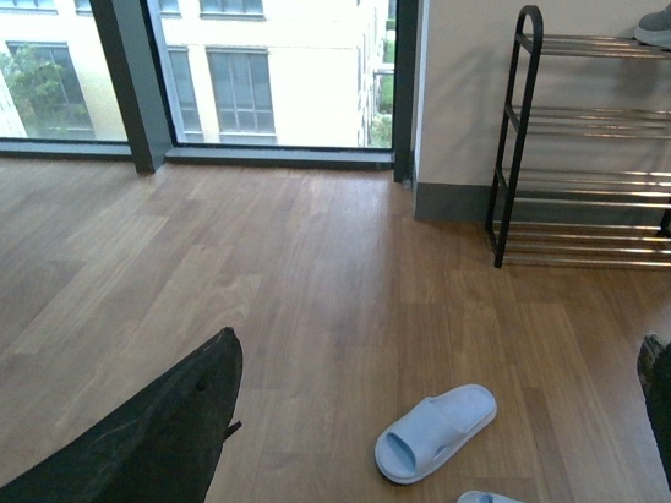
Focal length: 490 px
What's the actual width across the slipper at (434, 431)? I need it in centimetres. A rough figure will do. In reality, the slipper at (434, 431) is 8 cm wide.
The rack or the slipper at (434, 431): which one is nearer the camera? From the camera's viewpoint, the closer of the rack and the slipper at (434, 431) is the slipper.
